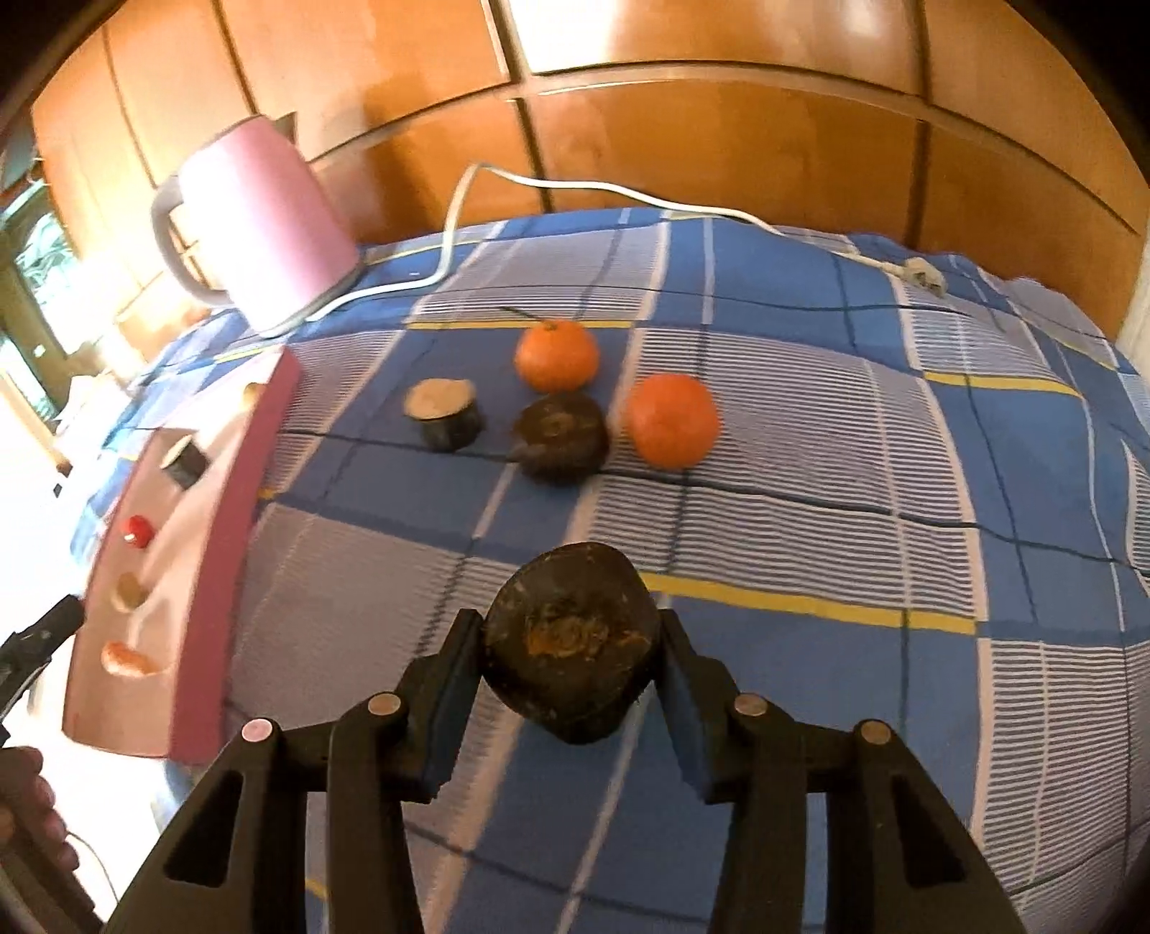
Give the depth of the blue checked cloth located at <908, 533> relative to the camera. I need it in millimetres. Estimated at 136 mm.
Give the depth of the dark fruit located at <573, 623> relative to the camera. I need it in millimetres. Estimated at 97 mm.
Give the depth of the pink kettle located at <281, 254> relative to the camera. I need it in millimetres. Estimated at 304 mm.
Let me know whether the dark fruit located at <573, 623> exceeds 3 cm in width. Yep
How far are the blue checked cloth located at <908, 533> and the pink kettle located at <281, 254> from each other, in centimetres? It comes to 50 cm.
